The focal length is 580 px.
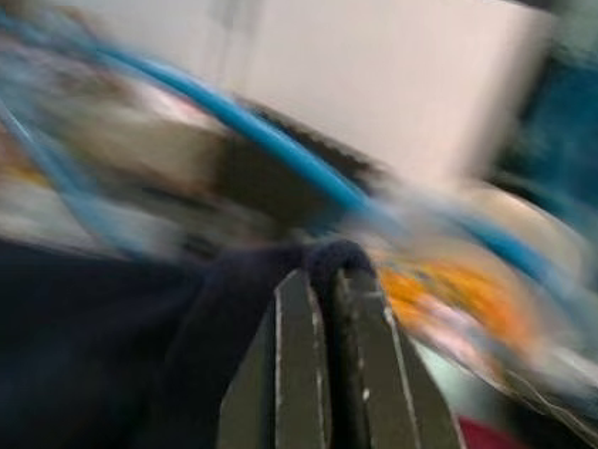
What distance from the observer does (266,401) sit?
0.241 ft

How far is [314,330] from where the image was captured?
82 mm

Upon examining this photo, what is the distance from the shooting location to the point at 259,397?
0.245ft

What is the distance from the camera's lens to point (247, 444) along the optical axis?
6.9 cm

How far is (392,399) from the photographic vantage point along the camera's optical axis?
7.1 cm

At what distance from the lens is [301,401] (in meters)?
0.072

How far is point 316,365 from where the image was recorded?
0.077 meters

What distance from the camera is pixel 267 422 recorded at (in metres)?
0.071

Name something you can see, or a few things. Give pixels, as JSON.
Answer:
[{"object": "navy garment", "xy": [39, 395]}]

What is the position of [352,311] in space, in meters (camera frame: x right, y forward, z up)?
(0.008, 0.083, -0.013)
